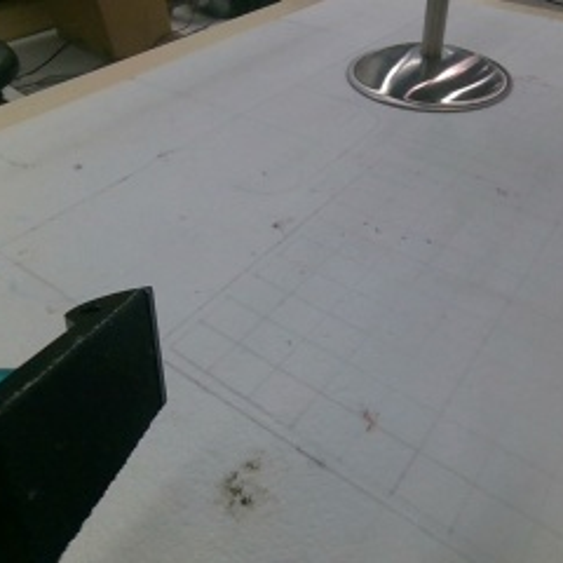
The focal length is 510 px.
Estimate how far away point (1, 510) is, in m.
0.058
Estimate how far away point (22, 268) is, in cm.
26.9
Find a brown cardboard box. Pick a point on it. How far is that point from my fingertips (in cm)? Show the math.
Where the fingertips would meet: pixel (397, 315), depth ≈ 11.4 cm
Brown cardboard box: pixel (118, 26), depth ≈ 195.2 cm
Forward = object depth - fingertip depth = 195.2 - 11.4 = 183.8 cm
Right of the fingertips ≈ -92.1 cm
Down from the fingertips ≈ -99.1 cm
Straight-line distance = √(forward² + right² + down²) = √(183.8² + (-92.1)² + (-99.1)²) = 228.2 cm
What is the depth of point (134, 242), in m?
0.286
